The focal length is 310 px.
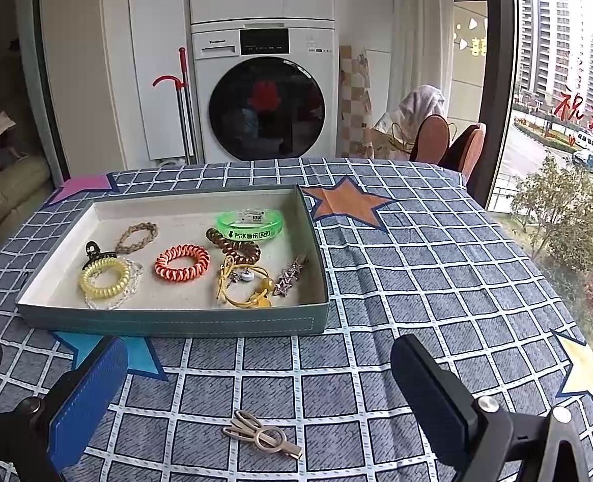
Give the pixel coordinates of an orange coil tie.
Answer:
(182, 263)

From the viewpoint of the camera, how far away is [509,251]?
1.148ft

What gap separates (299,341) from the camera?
0.24m

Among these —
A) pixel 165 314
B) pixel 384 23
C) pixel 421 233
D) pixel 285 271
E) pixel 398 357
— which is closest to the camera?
pixel 398 357

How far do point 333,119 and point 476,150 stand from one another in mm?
677

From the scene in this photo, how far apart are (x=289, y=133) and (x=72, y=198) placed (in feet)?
3.36

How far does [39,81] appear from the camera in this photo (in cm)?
74.8

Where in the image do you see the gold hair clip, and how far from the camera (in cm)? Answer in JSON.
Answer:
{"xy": [261, 434], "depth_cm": 17.3}

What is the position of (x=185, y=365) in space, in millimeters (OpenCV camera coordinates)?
(-84, 96, 216)

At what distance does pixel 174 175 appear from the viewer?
50.8 cm

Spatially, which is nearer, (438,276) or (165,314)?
(165,314)

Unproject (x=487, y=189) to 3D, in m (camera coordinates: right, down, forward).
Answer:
(0.757, -0.202, 1.054)

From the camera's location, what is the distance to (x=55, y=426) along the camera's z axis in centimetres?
4.8

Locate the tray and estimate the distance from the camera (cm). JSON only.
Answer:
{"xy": [175, 324], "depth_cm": 22.5}

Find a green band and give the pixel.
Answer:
(250, 225)

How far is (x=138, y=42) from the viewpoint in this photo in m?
1.00

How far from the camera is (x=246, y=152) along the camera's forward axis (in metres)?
1.35

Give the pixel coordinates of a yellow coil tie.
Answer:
(102, 278)

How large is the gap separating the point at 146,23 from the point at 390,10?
43.32 inches

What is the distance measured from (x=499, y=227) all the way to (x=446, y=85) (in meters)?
0.89

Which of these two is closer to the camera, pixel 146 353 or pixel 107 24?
pixel 146 353

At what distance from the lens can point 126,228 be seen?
366 millimetres
